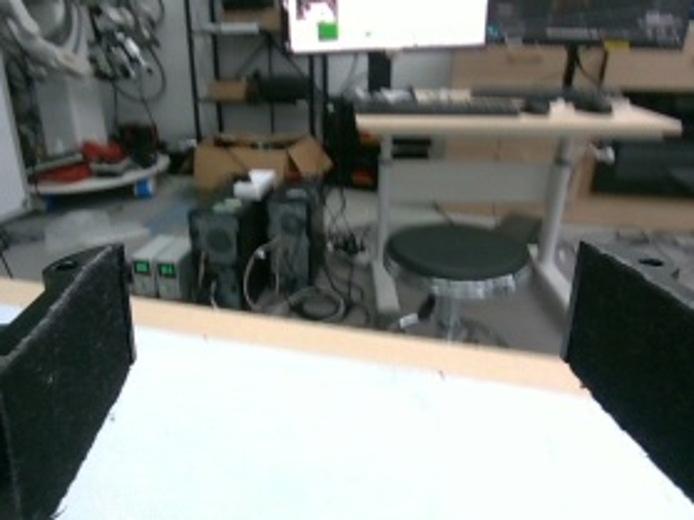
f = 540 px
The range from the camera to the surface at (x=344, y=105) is 2.85m.
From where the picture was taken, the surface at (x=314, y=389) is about 0.41m away.
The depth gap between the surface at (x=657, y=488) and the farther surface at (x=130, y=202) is 2.50m.
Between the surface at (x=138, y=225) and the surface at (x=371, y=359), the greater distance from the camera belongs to the surface at (x=138, y=225).
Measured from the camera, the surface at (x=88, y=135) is 2.92m away.
